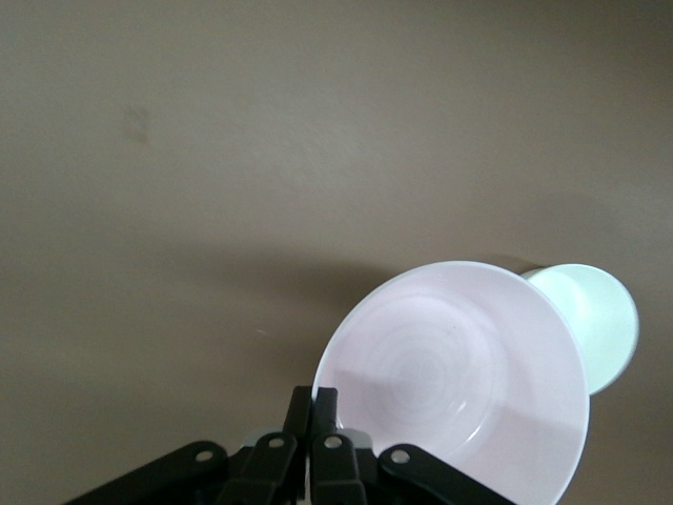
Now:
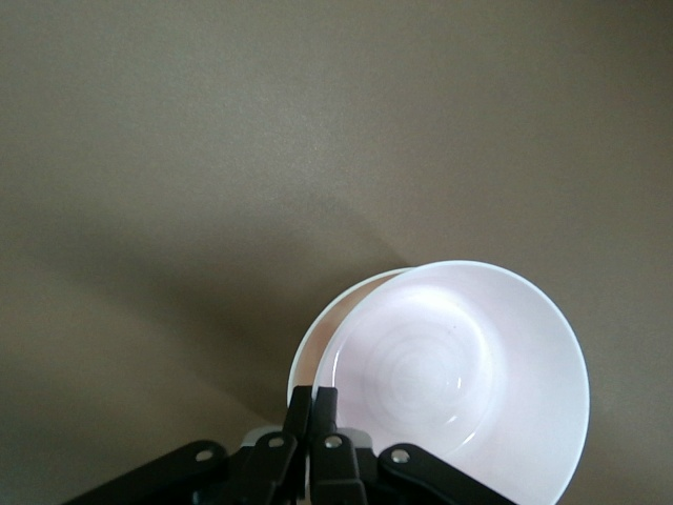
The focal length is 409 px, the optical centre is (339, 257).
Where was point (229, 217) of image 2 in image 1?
hidden
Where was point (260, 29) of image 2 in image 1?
[406, 161]
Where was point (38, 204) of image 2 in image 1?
[332, 300]
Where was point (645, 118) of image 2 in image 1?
[656, 98]
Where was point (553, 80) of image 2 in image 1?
[584, 106]
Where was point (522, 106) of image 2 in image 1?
[570, 131]
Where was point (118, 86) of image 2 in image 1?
[347, 224]
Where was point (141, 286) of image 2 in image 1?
hidden
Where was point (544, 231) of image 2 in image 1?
[613, 197]
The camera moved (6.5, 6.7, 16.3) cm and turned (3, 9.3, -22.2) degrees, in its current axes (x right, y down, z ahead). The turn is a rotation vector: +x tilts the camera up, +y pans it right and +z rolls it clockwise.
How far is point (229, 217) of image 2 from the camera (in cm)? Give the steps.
In image 1: hidden, so can't triangulate
Depth by eye ≈ 21.3 cm
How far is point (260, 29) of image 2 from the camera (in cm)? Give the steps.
In image 1: (406, 161)
Lens distortion: small
With the camera's turn undone = (406, 161) rotated by (-3, -9.3, 22.2) degrees = (367, 203)
Shift in y = 203 - 29 = 174 px
Pixels from centre = 203 - 257 = -54 px
Depth = (focal length * move down - pixels from centre * move ahead) / shift = (409 * 6.7 - (-54) * 16.3) / 174 = (2740.3 - (-880.2)) / 174 = 3620.5 / 174 = 20.8 cm
